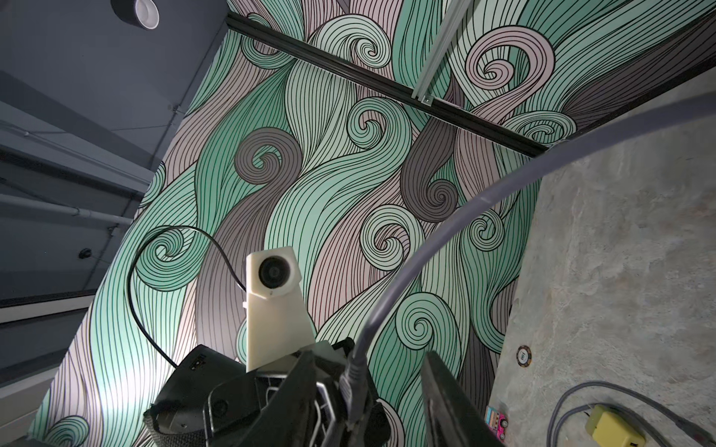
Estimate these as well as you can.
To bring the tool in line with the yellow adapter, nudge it right.
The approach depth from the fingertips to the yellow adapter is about 4.5in.
